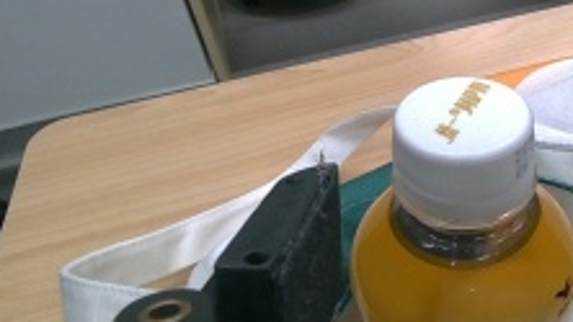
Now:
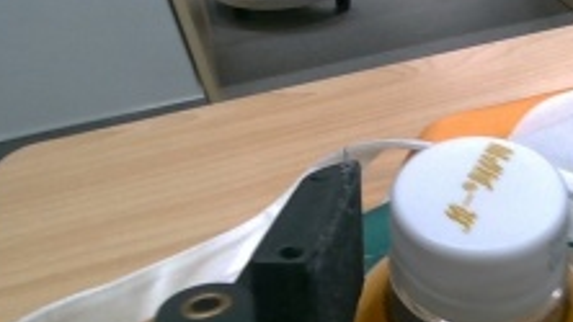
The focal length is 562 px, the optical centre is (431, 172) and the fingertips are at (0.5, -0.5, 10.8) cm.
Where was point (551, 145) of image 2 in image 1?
[541, 107]
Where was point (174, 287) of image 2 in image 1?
[199, 243]
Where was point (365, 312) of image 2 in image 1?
[370, 230]
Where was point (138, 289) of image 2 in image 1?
[169, 242]
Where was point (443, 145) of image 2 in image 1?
[436, 82]
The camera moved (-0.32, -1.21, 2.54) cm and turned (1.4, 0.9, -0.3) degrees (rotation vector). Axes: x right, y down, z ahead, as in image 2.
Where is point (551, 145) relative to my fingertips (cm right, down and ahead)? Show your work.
In image 1: (541, 107)
Lens distortion: small
With the camera's turn undone = (541, 107) rotated by (-1.4, -0.9, 0.3) degrees = (532, 122)
Disparity in y = 122 − 145 = -23 px
Pixels from centre = 122 − 172 = -50 px
Depth = (focal length × move down − pixels from centre × move ahead) / disparity = (562 × (-1.21) − (-50) × 2.54) / (-23) = (-680.02 − (-127)) / (-23) = -553.02 / (-23) = 24.0 cm
Right of the camera = (x − centre x) × depth / focal length = (551 − 431) × 24.0 / 562 = 5.1 cm
Down from the camera = (y − centre y) × depth / focal length = (145 − 172) × 24.0 / 562 = -1.2 cm
From the fingertips = (right, down, depth) − fingertips = (5.1, -1.2, 24.0) − (0.5, -0.5, 10.8) = (4.6, -0.7, 13.2) cm
Is that point where the fingertips would close? no
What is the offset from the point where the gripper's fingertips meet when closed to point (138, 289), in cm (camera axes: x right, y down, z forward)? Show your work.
In image 1: (169, 242)
Lens distortion: small
With the camera's turn undone = (169, 242) rotated by (-1.4, -0.9, 0.3) degrees = (157, 255)
Disparity in y = 255 − 289 = -34 px
Pixels from centre = 255 − 172 = 83 px
Depth = (focal length × move down − pixels from centre × move ahead) / disparity = (562 × (-1.21) − 83 × 2.54) / (-34) = (-680.02 − 210.82) / (-34) = -890.84 / (-34) = 26.2 cm
Right of the camera = (x − centre x) × depth / focal length = (138 − 431) × 26.2 / 562 = -13.7 cm
Down from the camera = (y − centre y) × depth / focal length = (289 − 172) × 26.2 / 562 = 5.5 cm
From the fingertips = (right, down, depth) − fingertips = (-13.7, 5.5, 26.2) − (0.5, -0.5, 10.8) = (-14.2, 6.0, 15.4) cm
Is that point where the fingertips would close? no
